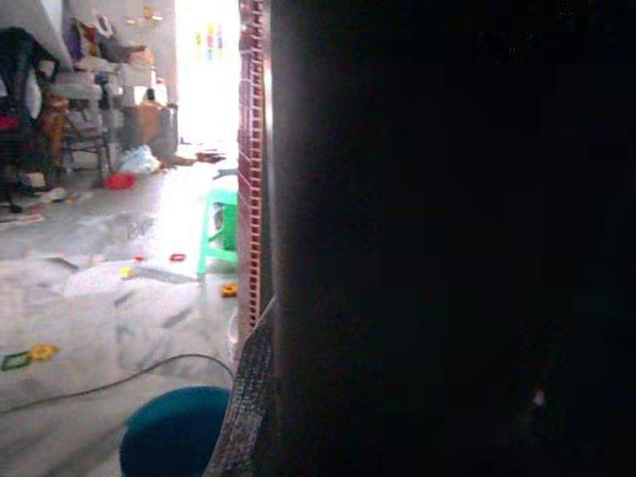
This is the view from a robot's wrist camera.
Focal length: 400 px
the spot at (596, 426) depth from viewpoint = 8.1 centimetres
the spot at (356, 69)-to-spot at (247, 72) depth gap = 69.8 centimetres
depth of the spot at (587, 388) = 7.8 centimetres
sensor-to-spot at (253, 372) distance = 6.8 centimetres
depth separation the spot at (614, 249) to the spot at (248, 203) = 75.4 centimetres
